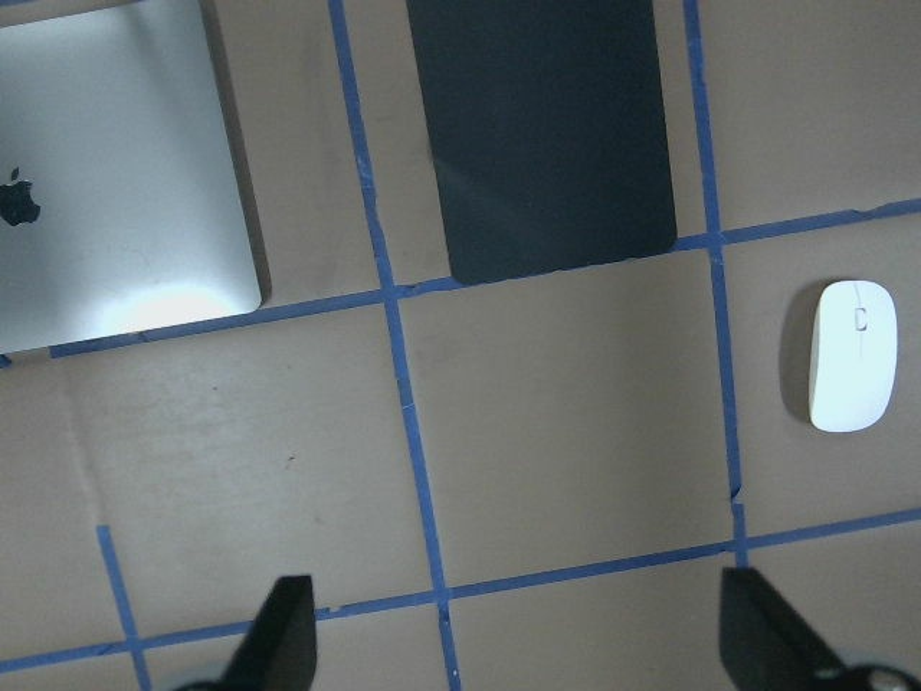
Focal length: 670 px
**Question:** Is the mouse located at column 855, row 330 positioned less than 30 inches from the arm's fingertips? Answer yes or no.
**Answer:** yes

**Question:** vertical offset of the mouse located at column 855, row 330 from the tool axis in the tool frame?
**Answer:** up by 1.3 inches

